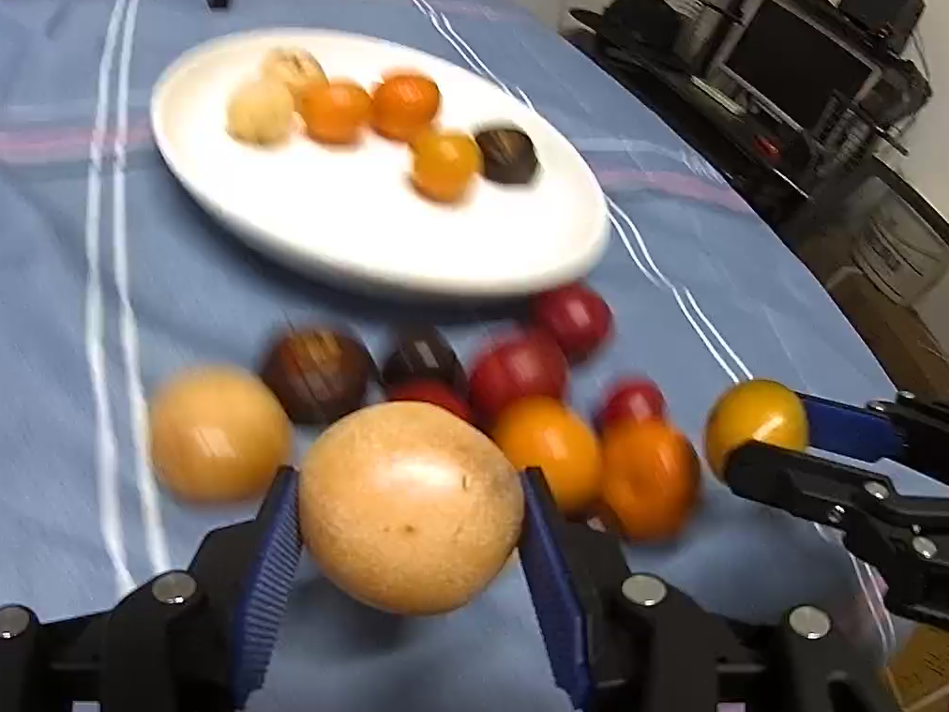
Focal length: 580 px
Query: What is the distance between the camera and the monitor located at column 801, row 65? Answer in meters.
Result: Approximately 1.131 m.
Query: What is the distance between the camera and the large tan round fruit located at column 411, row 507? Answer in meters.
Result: Approximately 0.099 m.
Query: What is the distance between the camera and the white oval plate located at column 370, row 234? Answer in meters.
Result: Approximately 0.274 m.
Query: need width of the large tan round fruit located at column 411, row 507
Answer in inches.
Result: Approximately 1.7 in.
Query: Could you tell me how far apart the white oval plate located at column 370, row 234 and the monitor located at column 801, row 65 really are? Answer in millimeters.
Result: Approximately 1510 mm.
